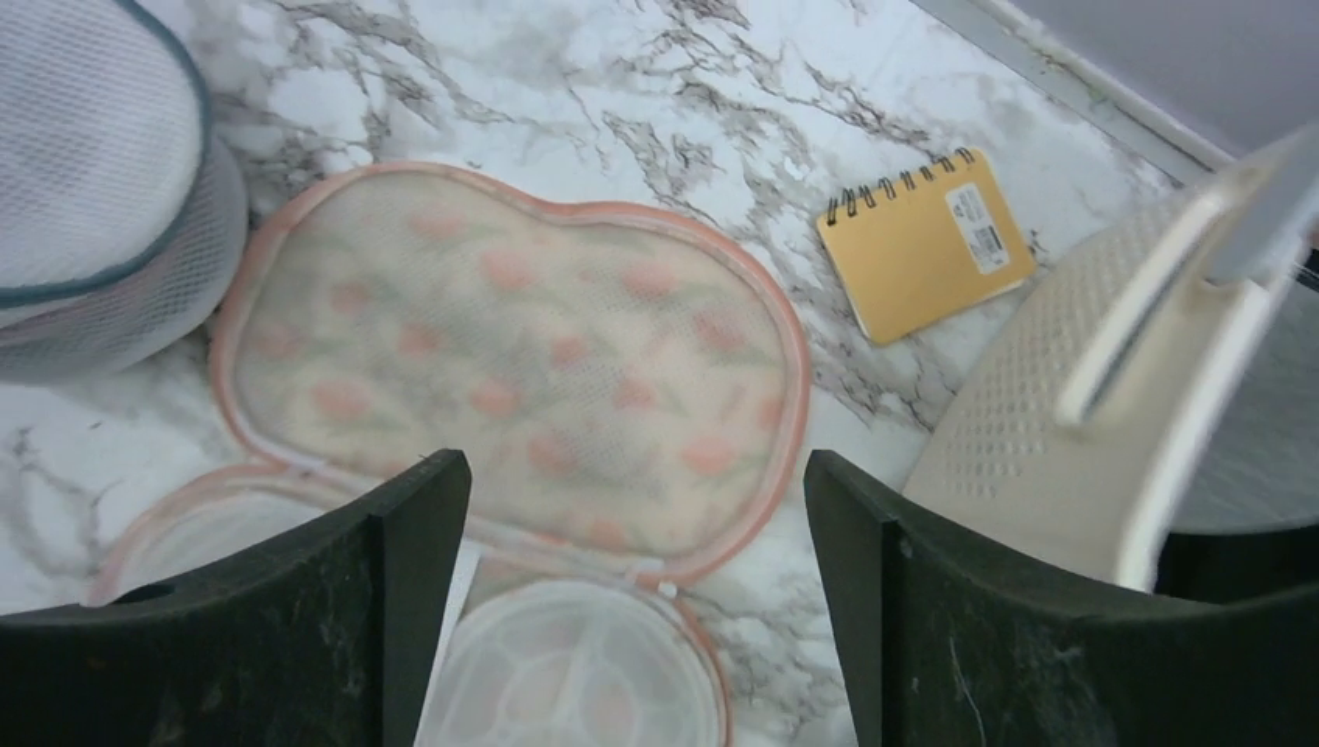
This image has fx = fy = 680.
Q1. the yellow spiral notebook how wide
[cm] Digits only.
A1. 10.6

Q2. From where this photo was taken, how far away is the yellow spiral notebook in cm? Digits only.
A2. 37.5

